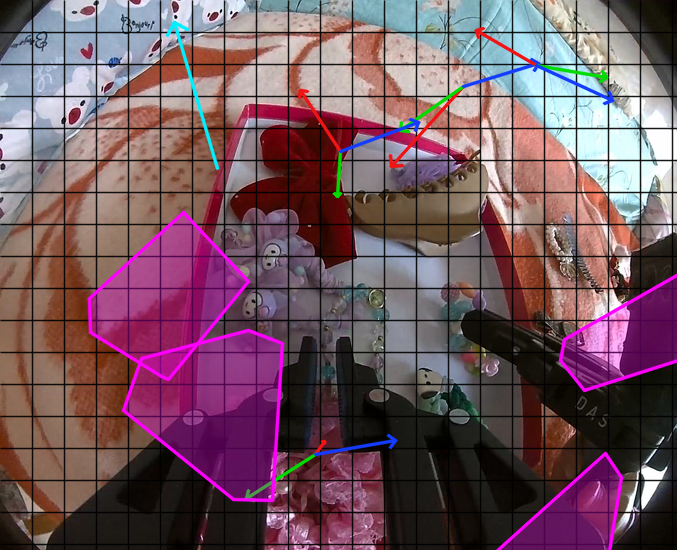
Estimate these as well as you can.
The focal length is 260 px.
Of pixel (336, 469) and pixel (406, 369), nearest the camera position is pixel (336, 469).
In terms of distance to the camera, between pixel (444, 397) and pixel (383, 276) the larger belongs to pixel (383, 276).
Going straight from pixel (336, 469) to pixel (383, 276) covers eleven centimetres.
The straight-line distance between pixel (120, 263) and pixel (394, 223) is seventeen centimetres.
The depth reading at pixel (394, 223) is sixteen centimetres.
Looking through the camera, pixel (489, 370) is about fourteen centimetres away.
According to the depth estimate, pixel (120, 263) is twelve centimetres from the camera.
